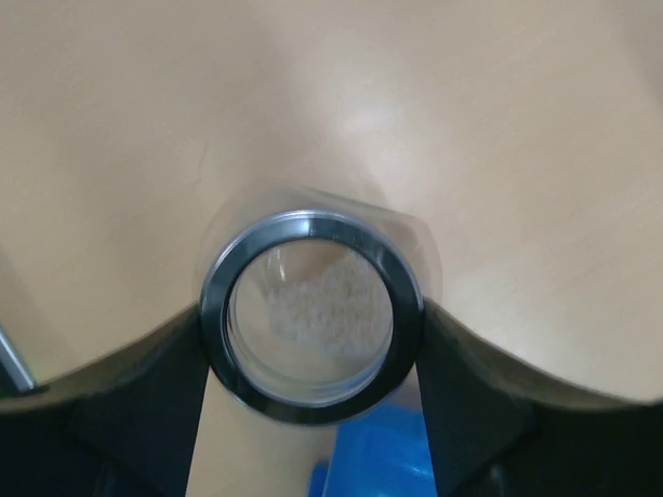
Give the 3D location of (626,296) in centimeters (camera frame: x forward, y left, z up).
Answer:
(22.6, -15.8, -2.6)

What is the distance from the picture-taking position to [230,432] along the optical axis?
0.26m

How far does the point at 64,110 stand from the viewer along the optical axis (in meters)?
0.24

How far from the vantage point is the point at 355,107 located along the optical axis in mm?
230

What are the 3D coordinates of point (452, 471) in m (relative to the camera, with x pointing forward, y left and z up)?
(0.086, -0.025, -0.046)

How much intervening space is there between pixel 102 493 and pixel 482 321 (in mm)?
202

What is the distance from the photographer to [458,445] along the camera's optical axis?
8.2 centimetres

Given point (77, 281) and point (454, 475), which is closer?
point (454, 475)

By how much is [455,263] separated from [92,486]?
0.20 meters

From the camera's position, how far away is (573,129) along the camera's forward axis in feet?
0.72

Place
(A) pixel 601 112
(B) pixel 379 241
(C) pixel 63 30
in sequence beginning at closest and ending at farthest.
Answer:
1. (B) pixel 379 241
2. (A) pixel 601 112
3. (C) pixel 63 30

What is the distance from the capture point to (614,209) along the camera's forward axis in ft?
0.73

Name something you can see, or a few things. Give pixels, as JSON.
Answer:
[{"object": "upright glass jar", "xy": [312, 316]}]

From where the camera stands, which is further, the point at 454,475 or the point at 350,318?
the point at 350,318

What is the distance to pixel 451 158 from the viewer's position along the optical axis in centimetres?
22.8

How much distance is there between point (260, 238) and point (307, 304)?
125 millimetres

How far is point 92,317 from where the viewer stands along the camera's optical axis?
255mm

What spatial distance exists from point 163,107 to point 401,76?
13.2cm
